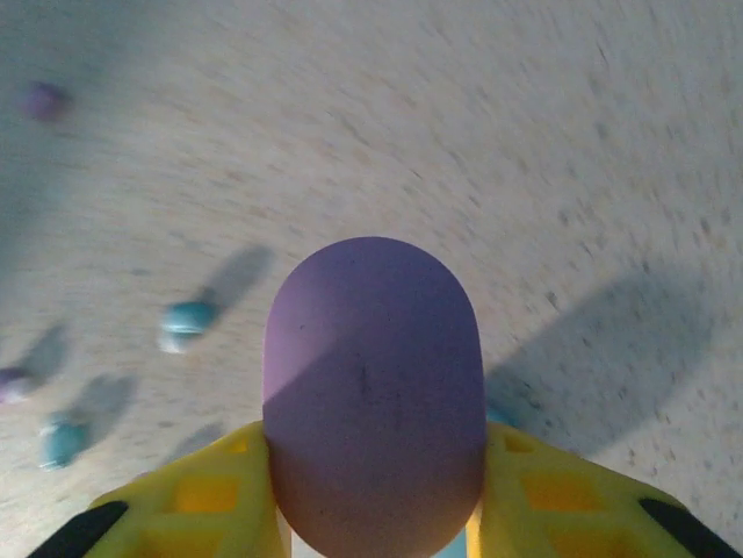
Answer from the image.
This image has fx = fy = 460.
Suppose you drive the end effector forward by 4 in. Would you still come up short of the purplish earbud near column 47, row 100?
yes

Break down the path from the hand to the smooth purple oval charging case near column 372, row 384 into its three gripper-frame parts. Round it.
0 in to the left, 1 in up, 0 in back

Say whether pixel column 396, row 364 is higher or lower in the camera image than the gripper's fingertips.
higher

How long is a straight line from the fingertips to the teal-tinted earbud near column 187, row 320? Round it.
5 in

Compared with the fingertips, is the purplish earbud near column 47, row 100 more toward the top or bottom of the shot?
top

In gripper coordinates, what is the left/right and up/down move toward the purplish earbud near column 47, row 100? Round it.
7 in to the left, 2 in up

